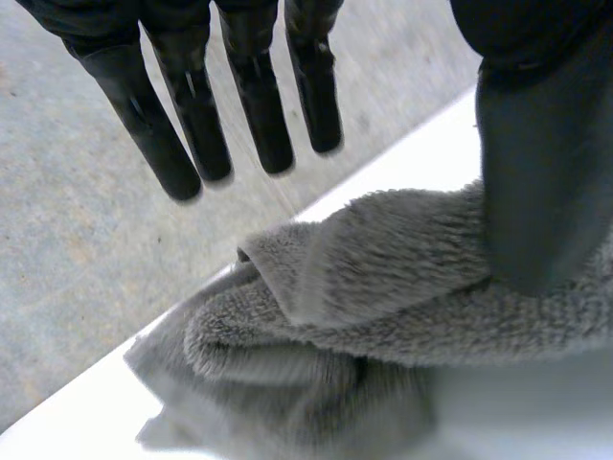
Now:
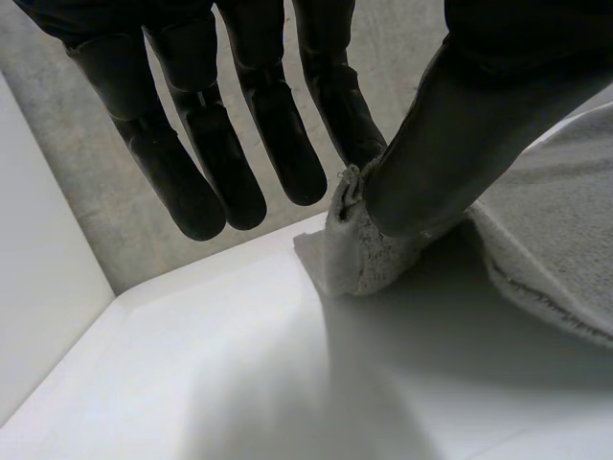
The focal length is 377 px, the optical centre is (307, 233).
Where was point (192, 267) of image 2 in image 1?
[71, 388]
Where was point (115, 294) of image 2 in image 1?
out of view
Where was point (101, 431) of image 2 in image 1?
out of view
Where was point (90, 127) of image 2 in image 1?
out of view
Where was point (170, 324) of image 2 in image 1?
out of view
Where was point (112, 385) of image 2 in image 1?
out of view
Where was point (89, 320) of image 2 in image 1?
out of view
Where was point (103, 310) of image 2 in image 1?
out of view
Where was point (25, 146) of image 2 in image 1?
out of view
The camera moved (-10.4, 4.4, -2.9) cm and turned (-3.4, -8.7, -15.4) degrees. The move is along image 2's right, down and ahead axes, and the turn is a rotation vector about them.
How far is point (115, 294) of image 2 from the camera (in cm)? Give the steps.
Match in image 1: out of view, so can't triangulate
Depth ≈ 63.4 cm
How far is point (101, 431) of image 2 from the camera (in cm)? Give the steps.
Match in image 1: out of view, so can't triangulate
Depth ≈ 24.9 cm
